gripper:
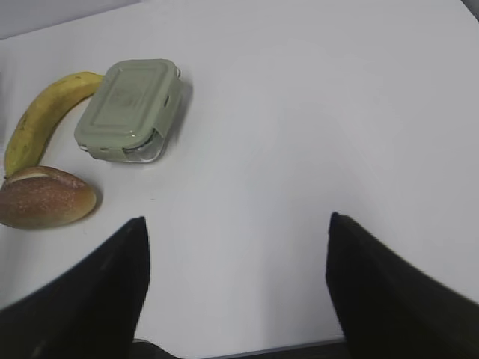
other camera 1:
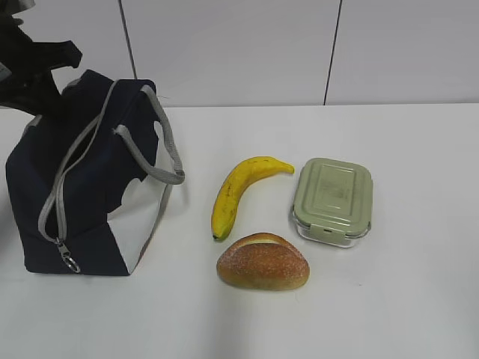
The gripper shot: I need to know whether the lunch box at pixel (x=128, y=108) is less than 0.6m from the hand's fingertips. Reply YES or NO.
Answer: YES.
